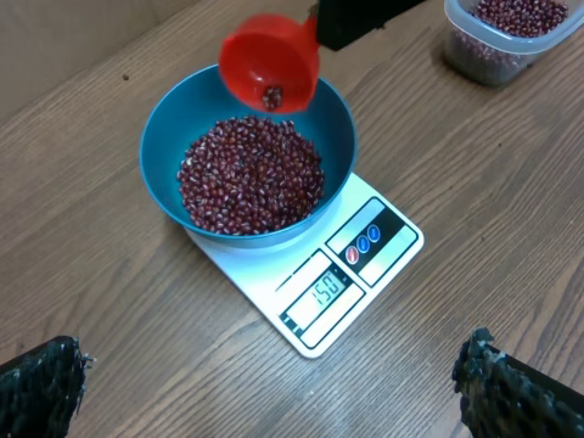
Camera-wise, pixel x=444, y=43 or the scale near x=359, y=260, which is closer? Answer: The scale near x=359, y=260 is closest.
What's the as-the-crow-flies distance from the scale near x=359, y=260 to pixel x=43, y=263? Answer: That's roughly 29.9 cm.
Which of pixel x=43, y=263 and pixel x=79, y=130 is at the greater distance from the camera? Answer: It would be pixel x=79, y=130.
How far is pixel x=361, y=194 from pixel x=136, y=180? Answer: Somewhere around 23.0 cm.
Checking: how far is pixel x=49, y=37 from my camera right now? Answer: Roughly 42.7 cm.
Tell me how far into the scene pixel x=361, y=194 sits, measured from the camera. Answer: Around 36.8 cm.
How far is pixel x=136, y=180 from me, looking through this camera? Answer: The depth is 40.7 cm.
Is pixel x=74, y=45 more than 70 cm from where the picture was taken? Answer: No.
